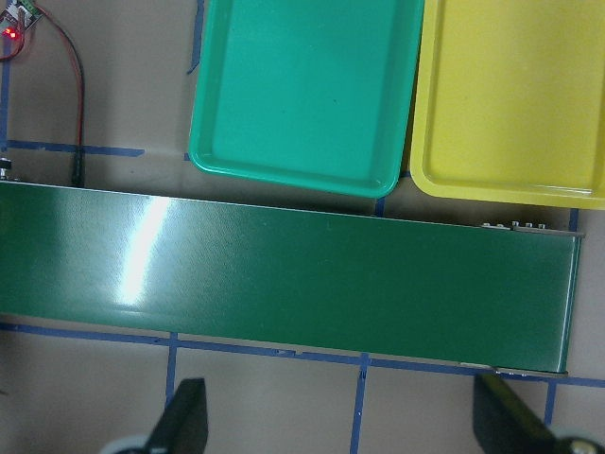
### What's the z-distance of the spot at pixel x=198, y=202 from the camera, in cm? Format: JSON
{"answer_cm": 48.5}

### Which object has the greater depth, the spot at pixel x=31, y=322 or the spot at pixel x=164, y=428? Format: JSON
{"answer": "spot at pixel x=31, y=322"}

### What is the direct line distance between the spot at pixel x=195, y=182 and the spot at pixel x=198, y=202, in cm? Format: JSON
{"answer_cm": 7.8}

### How far is the spot at pixel x=443, y=344 to the spot at pixel x=31, y=322, in cm? Format: JSON
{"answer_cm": 51.3}

